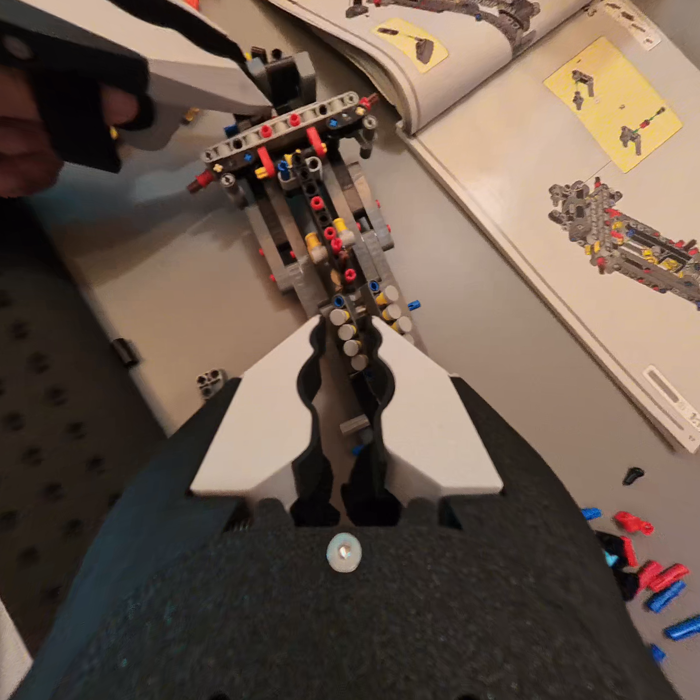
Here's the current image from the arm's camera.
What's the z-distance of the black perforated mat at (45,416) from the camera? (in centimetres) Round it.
Around 15 centimetres
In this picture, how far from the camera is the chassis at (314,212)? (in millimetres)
Around 154 millimetres
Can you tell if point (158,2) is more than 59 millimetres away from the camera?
Yes
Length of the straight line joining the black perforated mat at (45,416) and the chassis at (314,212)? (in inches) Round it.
Around 7 inches
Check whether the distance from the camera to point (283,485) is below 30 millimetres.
No
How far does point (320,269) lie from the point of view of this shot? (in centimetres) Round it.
Around 17 centimetres
